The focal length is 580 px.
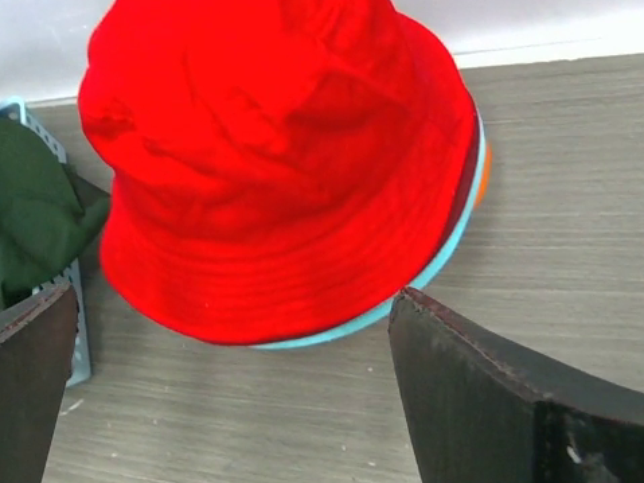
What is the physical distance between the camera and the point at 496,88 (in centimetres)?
50.2

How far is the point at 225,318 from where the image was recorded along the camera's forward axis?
0.31 metres

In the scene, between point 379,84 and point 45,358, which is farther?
point 379,84

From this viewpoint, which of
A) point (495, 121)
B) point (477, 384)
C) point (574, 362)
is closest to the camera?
point (477, 384)

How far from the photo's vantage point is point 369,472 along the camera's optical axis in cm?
40.2

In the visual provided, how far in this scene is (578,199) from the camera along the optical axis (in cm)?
44.6

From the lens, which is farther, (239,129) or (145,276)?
(145,276)

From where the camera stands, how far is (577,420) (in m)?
0.07

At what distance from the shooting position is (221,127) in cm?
24.1

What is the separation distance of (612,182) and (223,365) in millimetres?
317

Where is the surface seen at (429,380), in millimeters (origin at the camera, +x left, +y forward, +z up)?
(-21, 123, -28)

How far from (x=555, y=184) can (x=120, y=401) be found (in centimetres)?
38.0

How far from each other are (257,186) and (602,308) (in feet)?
0.89

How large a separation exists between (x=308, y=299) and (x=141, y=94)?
13.2 cm

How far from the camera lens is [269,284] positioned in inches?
11.83

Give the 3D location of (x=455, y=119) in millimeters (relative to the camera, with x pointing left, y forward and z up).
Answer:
(-70, 326, 66)

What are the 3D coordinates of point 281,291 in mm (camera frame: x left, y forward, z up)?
(22, 302, -26)

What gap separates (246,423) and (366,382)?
0.310 feet

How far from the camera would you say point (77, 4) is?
20.52 inches

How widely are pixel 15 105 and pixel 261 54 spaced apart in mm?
406

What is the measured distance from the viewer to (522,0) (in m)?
0.48

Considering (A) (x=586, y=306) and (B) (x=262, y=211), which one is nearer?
(B) (x=262, y=211)

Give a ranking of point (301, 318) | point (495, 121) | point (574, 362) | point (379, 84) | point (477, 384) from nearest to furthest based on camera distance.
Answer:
point (477, 384) → point (379, 84) → point (301, 318) → point (574, 362) → point (495, 121)
